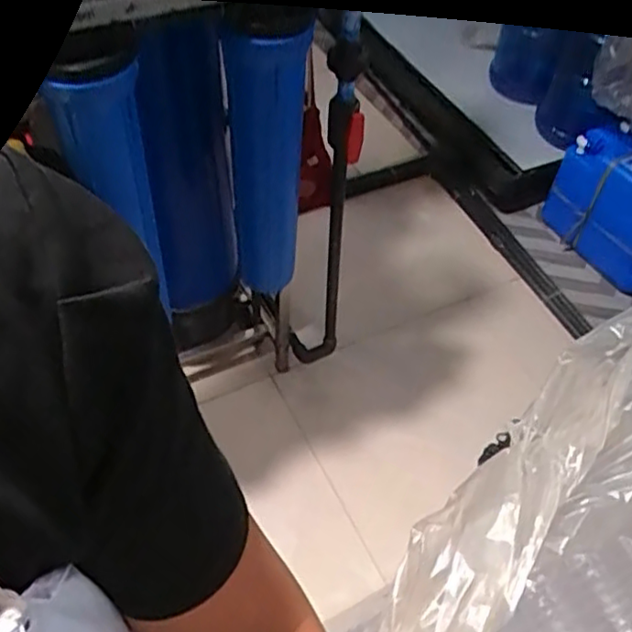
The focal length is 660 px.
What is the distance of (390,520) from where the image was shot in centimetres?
141.4

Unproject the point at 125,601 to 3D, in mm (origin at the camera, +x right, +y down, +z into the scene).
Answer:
(-83, 124, 285)

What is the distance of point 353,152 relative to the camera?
1.128 meters

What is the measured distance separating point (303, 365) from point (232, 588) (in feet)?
4.217

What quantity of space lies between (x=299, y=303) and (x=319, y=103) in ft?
1.703

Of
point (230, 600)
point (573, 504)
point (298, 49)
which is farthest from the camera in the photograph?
point (298, 49)

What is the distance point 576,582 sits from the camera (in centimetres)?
72.1

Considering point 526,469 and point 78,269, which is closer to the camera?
point 78,269

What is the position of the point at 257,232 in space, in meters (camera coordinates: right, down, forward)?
(-0.102, -0.147, 1.154)

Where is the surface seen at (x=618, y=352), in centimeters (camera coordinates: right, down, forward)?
(30.4, 3.6, 66.0)

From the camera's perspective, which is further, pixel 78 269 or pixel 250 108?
pixel 250 108

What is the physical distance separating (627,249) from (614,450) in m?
1.482

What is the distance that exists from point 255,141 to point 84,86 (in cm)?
28.7

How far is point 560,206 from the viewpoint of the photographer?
2.003 metres

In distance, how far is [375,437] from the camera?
148.3cm

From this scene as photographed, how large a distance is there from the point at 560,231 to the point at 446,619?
1788 mm

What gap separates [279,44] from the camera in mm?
858

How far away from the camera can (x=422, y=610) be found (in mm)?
498

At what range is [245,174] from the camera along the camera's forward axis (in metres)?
1.074

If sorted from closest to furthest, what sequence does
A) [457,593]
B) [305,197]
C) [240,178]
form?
[457,593], [240,178], [305,197]

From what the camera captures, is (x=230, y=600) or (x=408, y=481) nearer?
(x=230, y=600)

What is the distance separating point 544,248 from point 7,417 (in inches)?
80.61

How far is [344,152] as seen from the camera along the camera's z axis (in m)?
1.128
